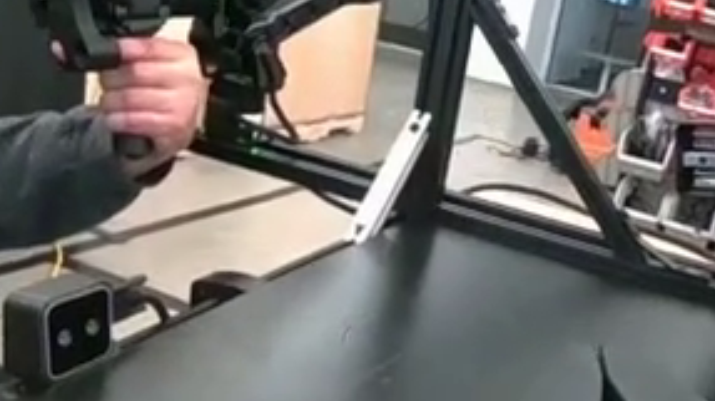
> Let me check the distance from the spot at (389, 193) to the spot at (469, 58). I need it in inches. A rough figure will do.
6
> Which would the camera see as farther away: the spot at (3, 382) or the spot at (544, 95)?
spot at (544, 95)
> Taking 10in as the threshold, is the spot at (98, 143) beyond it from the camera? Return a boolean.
true
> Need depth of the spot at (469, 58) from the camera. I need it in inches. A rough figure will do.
29
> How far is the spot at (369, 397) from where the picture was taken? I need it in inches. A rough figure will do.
19
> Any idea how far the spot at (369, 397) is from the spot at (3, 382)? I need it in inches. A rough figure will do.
7
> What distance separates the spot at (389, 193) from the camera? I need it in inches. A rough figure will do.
29
